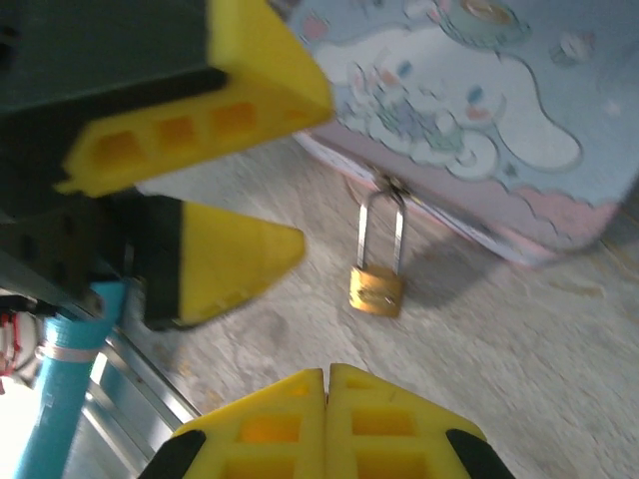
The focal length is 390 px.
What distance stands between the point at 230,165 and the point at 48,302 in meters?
0.193

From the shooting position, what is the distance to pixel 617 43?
14.9cm

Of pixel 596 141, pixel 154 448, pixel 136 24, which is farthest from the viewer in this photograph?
pixel 154 448

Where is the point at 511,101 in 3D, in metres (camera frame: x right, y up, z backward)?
(0.078, 0.057, -0.159)

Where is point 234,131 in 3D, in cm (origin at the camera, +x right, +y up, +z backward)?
(-1.9, 2.4, -8.5)

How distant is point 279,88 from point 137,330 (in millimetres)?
270

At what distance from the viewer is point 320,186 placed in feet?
0.866

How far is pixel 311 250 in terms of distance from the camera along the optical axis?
258mm

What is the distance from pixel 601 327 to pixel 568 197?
0.305 ft

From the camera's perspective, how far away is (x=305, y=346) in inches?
9.72

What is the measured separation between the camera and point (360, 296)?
8.89 inches

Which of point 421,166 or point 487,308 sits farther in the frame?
point 487,308

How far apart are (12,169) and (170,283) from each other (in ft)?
0.347

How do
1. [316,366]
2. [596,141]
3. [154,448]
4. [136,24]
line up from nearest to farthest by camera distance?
[136,24] < [596,141] < [316,366] < [154,448]

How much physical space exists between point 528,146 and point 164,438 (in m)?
0.284

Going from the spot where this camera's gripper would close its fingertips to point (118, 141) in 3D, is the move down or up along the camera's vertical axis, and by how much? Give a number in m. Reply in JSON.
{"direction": "up", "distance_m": 0.055}

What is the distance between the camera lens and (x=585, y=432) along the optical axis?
190mm

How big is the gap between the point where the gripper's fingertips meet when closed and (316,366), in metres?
0.155

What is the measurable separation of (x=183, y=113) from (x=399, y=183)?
12.5cm

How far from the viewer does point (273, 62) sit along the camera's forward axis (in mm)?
79

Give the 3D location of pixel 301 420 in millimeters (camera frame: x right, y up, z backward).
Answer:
(-4, -32, -69)

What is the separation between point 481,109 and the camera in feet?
0.534

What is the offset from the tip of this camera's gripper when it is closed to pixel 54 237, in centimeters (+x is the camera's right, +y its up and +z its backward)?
(-7.5, 3.6, -1.4)

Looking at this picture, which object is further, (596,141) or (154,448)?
(154,448)

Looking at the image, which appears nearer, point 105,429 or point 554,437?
point 554,437

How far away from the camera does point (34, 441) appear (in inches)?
10.32

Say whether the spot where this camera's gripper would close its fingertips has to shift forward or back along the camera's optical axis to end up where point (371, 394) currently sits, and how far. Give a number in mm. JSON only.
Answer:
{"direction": "back", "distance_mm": 18}
